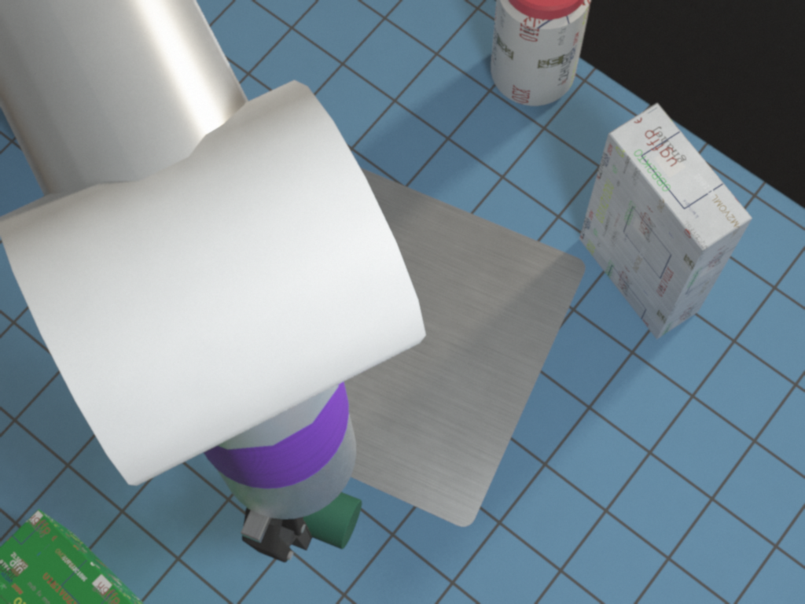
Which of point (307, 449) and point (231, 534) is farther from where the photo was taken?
point (231, 534)

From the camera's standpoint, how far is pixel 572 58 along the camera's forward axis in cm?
92.1

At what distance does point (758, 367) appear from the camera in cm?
90.1

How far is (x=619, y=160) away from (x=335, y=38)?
0.960 feet

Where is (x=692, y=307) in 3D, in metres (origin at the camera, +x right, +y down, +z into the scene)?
(0.194, 0.004, 0.889)

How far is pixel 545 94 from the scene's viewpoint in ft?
3.117

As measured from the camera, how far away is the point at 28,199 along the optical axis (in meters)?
0.953

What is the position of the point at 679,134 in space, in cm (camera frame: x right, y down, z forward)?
(16.2, -9.8, 78.0)

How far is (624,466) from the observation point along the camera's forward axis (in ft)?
2.886

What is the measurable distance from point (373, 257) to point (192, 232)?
0.176 feet

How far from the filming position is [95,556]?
853 millimetres

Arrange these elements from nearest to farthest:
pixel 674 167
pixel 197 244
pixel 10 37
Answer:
pixel 197 244
pixel 10 37
pixel 674 167

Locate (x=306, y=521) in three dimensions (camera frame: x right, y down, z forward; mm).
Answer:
(-52, 119, 722)

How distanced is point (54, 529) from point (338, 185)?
46.6cm

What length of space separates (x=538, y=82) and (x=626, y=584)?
1.140ft

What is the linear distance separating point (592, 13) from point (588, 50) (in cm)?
7.4

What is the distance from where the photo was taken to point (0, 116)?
976 millimetres

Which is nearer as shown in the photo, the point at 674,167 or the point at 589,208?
the point at 674,167

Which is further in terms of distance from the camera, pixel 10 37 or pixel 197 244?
pixel 10 37

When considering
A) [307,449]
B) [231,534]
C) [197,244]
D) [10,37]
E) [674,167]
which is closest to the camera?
[197,244]

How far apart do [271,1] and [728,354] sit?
42.6cm

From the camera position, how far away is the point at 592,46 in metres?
1.519

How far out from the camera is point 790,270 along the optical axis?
0.924 metres
